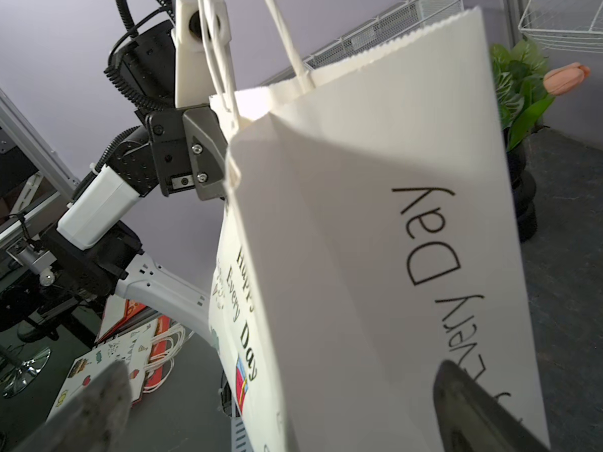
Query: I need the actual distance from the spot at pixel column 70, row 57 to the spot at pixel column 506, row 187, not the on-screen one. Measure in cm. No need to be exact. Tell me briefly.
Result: Estimated: 76 cm.
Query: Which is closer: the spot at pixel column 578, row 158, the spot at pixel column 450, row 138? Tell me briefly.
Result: Going with the spot at pixel column 450, row 138.
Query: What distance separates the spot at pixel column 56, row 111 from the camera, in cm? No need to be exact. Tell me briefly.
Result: About 64 cm from the camera.
